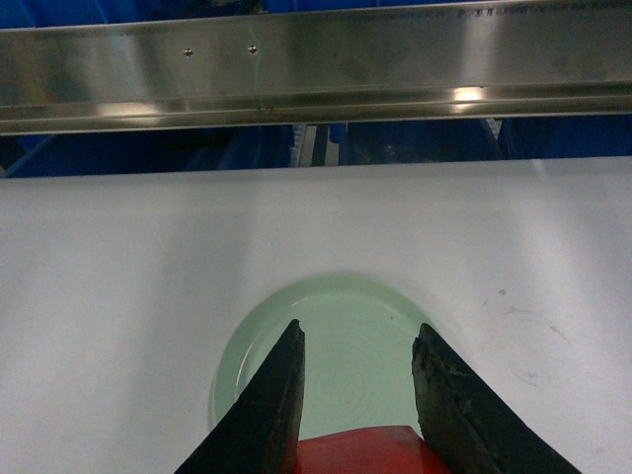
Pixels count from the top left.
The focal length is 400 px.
Which one's nearer, point (120, 413) or point (413, 221)? Point (120, 413)
What's the distance to point (540, 407) from the camera position in mm? 293 mm
So how far away from us is point (540, 378) in this picture in mm? 305 mm
Point (120, 413) is how far from point (584, 335) in mm? 382 mm
distance camera point (217, 387)
[mm] 318 mm
Estimate depth: point (332, 338). [mm] 335 mm
